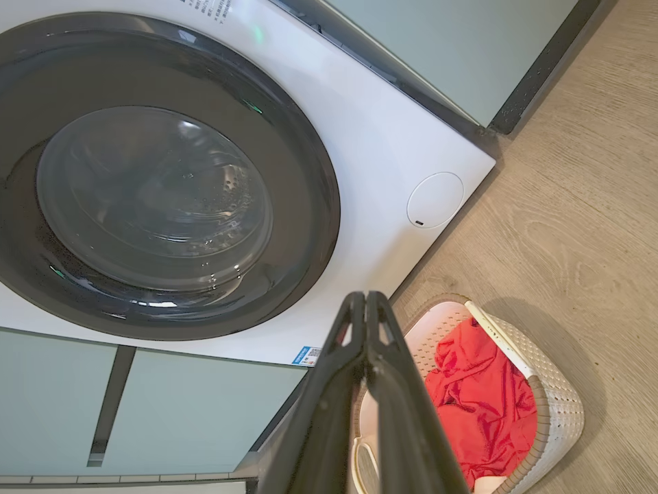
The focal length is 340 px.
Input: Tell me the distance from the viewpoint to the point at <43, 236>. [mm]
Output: 485mm.
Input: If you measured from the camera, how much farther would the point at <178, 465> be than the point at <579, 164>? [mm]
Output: 507mm.
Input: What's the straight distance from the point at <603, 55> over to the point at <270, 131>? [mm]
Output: 532mm.
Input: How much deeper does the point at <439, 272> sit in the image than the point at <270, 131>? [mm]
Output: 229mm.
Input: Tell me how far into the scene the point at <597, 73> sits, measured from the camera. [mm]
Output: 483mm.
